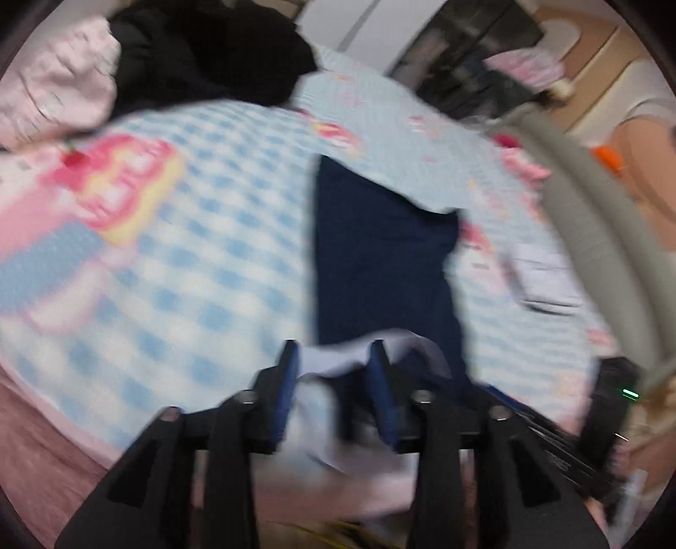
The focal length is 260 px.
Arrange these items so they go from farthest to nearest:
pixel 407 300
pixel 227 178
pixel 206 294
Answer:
pixel 407 300 > pixel 227 178 > pixel 206 294

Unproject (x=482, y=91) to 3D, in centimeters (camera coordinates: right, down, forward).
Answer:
(125.9, -157.3, 147.2)

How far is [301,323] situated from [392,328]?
7.6 centimetres

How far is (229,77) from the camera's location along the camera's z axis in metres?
0.253

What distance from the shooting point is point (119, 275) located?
107 millimetres

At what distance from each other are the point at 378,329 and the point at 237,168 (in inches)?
7.02

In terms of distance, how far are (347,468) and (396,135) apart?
61.0 centimetres

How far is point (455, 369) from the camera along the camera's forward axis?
20.9 centimetres

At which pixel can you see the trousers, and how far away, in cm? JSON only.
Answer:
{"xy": [380, 262], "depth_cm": 22.5}

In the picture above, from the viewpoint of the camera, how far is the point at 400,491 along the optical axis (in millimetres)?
135

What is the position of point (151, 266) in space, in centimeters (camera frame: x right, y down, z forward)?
(-10.3, -0.8, 12.3)

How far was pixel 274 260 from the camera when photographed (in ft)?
0.561

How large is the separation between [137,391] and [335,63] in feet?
3.794

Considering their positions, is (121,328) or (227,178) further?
(227,178)

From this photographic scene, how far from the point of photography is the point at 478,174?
2.248 ft

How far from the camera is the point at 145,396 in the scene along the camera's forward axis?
9.0 centimetres

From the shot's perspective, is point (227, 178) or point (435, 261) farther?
point (435, 261)

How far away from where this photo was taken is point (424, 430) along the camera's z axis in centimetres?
6.5
